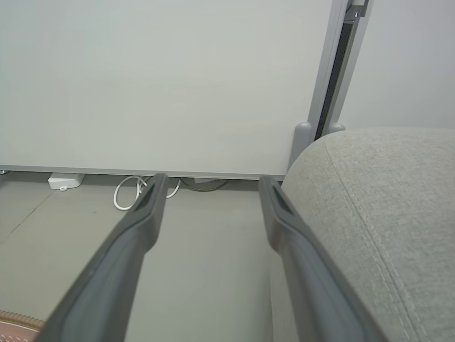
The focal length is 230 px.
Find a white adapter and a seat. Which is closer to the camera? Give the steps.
White adapter: pixel (66, 180), depth: about 74.0 cm
Seat: pixel (387, 199), depth: about 18.6 cm
Compare the depths: 18.6 < 74.0
Closer to the camera: seat
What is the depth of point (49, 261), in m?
0.53
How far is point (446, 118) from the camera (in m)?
0.53
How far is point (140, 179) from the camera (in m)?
0.76
